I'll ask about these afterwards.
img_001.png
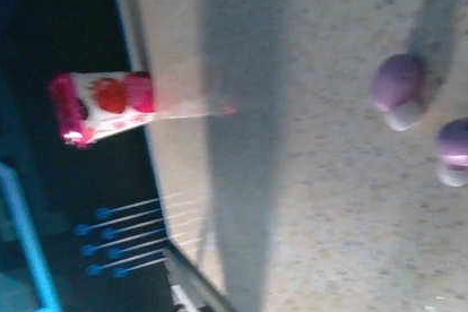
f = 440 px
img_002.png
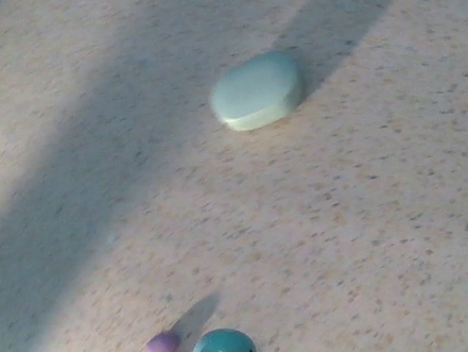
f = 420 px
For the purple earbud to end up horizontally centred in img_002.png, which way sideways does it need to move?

Right

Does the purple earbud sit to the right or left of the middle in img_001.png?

Right

